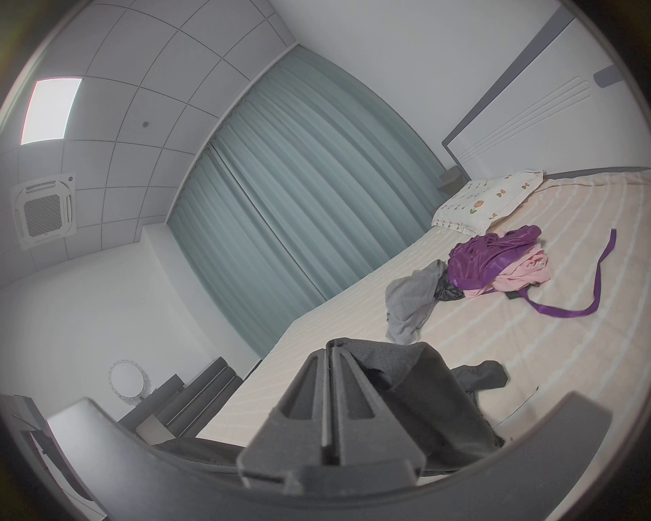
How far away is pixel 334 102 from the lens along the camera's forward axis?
4.420ft

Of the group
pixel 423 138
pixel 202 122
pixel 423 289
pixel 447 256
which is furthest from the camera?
pixel 202 122

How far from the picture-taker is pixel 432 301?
48.4cm

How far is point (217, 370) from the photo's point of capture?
1.898 metres

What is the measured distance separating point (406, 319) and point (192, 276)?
9.785 ft

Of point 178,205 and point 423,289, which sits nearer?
point 423,289

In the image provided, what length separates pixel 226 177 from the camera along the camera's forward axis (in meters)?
1.839

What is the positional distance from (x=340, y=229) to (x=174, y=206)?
273.3cm

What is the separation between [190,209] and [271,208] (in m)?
1.481

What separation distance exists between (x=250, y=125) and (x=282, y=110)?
1.396 feet

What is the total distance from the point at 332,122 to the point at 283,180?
29.60 inches

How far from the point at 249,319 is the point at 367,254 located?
1832 millimetres

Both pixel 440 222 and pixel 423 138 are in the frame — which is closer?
pixel 440 222

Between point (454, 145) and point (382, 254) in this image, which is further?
point (382, 254)

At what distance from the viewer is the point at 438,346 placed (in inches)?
13.70

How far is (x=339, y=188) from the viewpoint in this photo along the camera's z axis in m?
1.555

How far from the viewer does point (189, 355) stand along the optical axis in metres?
1.942

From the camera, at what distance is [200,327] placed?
2.065 meters

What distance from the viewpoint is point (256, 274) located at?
2040mm

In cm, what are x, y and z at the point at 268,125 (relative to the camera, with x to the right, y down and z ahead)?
(-61.4, -146.0, 155.9)

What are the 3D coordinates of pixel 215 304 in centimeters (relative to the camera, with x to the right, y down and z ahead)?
(-171.8, 68.7, 243.8)

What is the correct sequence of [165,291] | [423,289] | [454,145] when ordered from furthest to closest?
[165,291] → [454,145] → [423,289]

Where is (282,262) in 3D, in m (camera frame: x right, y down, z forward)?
(-0.462, 0.013, 1.895)
